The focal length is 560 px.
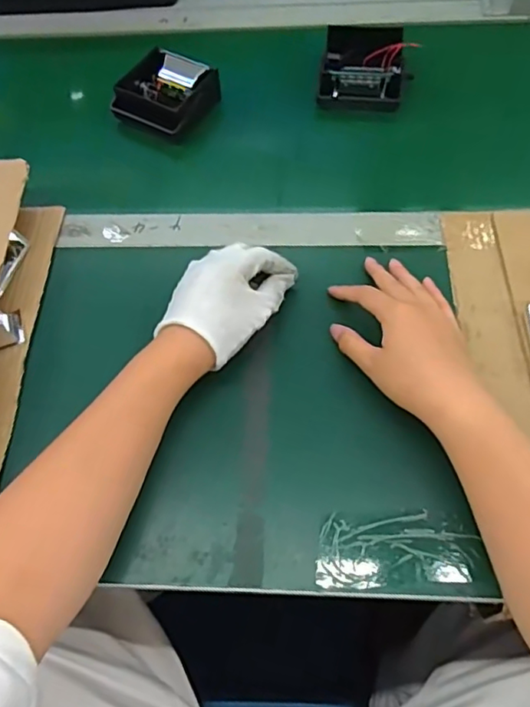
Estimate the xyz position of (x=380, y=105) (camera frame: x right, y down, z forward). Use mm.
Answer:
(125, -272, 618)

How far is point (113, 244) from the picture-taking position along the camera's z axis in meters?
0.545

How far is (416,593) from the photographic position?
0.391 metres

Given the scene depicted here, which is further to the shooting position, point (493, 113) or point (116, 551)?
point (493, 113)

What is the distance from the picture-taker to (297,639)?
888mm

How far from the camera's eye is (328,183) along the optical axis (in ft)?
3.347

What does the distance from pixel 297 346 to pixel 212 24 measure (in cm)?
48.9

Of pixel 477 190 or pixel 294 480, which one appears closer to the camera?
pixel 294 480

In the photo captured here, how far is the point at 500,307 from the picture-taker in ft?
1.590

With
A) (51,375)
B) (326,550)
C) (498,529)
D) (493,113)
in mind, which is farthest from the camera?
(493,113)

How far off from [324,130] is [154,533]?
0.753 m

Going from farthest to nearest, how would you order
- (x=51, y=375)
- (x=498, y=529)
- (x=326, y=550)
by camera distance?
(x=51, y=375)
(x=326, y=550)
(x=498, y=529)

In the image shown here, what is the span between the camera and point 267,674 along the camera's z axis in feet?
2.864

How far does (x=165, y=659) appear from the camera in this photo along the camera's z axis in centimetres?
60.0

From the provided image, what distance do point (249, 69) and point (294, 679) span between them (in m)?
0.938

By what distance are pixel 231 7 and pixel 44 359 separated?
536 mm

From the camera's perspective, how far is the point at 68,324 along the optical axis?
1.649 feet

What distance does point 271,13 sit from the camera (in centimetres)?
72.5

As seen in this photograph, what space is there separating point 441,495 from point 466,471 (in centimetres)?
3.9

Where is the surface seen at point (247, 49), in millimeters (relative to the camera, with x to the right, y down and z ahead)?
(-27, -449, 826)

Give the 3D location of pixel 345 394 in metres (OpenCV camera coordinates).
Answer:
(0.062, 0.032, 0.440)

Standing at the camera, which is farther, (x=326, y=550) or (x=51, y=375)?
(x=51, y=375)

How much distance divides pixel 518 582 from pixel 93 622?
0.411m
